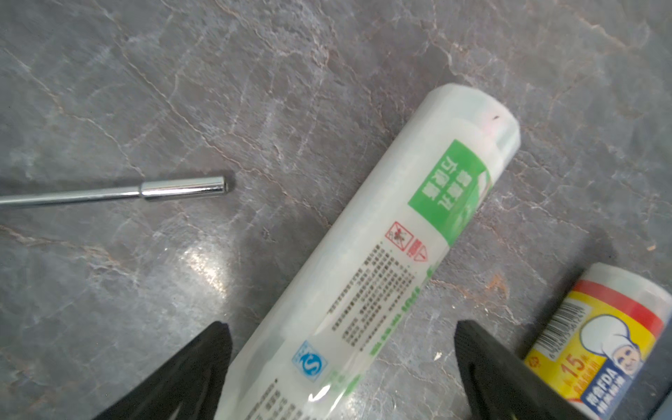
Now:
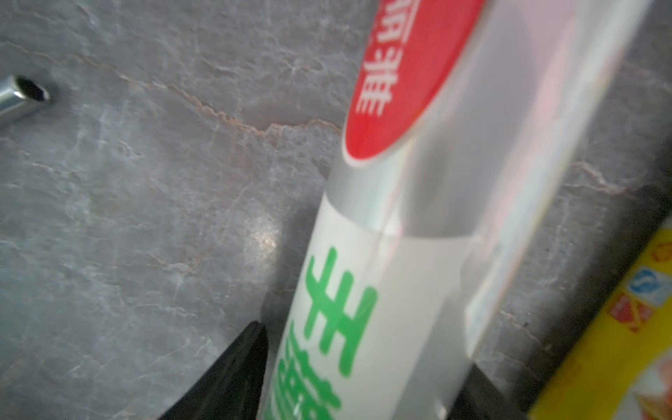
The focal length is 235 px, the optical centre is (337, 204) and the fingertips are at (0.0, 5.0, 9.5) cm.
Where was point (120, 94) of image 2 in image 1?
[277, 201]
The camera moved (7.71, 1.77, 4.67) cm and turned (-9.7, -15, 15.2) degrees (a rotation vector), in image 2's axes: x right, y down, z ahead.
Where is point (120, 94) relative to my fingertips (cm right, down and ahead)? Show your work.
Same point in image 1: (277, 201)
Lens distortion: small
Without the rotation = (277, 201) rotated by (9.7, 15, -15.2) degrees = (335, 169)
Shift in x = 335 − 120 = 215 px
Pixels from centre = 335 − 337 = -2 px
Depth = (focal length × move right − pixels from centre × move ahead) / shift = (235 × 7.71 − (-2) × 4.67) / 215 = (1811.85 − (-9.34)) / 215 = 1821.19 / 215 = 8.5 cm
Right of the camera ≈ -7.8 cm
Down from the camera ≈ -3.7 cm
Offset = (right, down, depth) − fingertips = (-7.8, -3.7, 8.5) − (0.0, 5.0, 9.5) = (-7.8, -8.7, -1.0) cm
Would closing now pinch that exact spot? no
